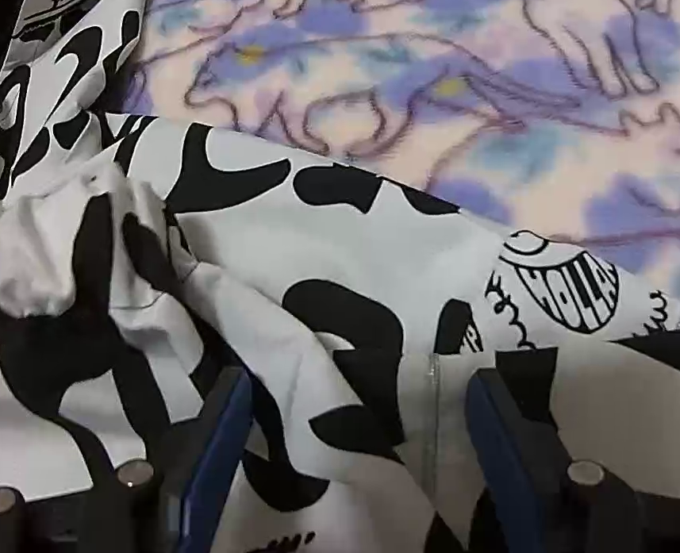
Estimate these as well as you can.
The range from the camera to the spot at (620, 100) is 15.4 centimetres.
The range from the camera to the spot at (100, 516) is 6.4 centimetres.
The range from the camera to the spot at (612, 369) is 10.5 centimetres.
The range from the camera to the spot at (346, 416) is 11.2 centimetres.
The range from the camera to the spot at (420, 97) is 17.7 centimetres.
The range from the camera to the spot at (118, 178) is 13.5 centimetres.
